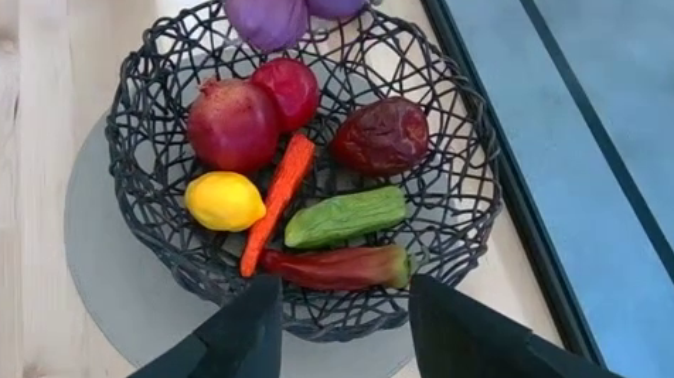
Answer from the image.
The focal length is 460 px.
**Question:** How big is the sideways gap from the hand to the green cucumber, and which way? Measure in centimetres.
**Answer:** Right: 4 cm.

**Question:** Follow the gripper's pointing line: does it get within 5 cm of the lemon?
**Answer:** No.

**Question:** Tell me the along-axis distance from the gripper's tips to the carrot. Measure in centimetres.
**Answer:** About 30 cm.

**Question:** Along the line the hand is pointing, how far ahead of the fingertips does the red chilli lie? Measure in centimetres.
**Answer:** About 25 cm.

